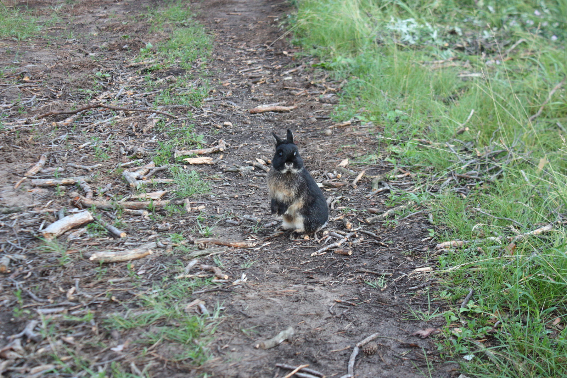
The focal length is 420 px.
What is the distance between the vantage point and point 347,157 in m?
6.30

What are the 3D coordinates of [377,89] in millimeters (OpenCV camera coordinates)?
(1712, -1796, 7594)

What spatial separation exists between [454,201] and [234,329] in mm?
3255

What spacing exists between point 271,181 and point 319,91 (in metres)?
3.82

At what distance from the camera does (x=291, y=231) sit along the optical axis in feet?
15.5

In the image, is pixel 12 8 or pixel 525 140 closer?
pixel 525 140

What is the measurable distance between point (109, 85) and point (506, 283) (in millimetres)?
6244

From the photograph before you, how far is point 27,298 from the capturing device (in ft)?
9.71

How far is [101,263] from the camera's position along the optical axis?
11.2 ft

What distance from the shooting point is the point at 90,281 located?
10.6 feet

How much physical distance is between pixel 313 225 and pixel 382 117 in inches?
128

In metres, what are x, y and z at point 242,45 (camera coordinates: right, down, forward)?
(-0.91, -3.20, 9.35)

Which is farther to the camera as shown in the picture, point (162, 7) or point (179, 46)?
point (162, 7)

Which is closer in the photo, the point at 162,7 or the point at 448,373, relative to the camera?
the point at 448,373

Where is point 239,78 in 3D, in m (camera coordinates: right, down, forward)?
(-0.85, -2.11, 8.05)

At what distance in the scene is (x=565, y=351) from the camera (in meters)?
3.09

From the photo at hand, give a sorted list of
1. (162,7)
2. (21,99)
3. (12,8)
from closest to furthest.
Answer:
(21,99)
(12,8)
(162,7)

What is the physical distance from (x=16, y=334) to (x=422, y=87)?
709 centimetres

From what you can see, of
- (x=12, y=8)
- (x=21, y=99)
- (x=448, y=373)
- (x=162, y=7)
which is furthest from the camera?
(x=162, y=7)

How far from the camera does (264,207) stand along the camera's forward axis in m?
5.05

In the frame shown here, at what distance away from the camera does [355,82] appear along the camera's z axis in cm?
784

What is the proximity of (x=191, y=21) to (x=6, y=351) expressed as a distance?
8.65m

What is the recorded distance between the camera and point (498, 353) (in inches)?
126
